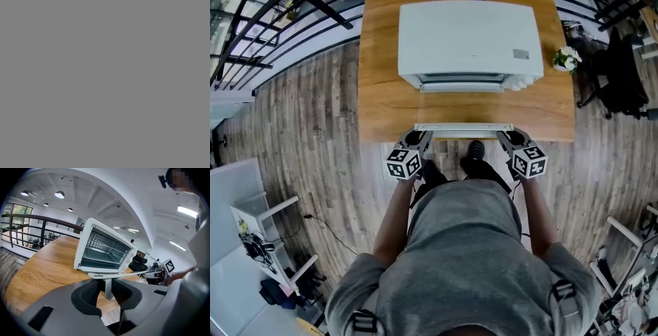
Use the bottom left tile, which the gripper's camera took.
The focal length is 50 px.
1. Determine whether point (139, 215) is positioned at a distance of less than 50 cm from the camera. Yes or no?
no
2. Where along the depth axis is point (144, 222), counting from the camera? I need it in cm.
161.2 cm
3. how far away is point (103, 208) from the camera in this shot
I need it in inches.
136.6 in
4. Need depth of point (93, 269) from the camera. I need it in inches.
11.6 in
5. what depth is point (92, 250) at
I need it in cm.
43.9 cm
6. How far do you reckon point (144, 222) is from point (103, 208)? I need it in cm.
368.8 cm
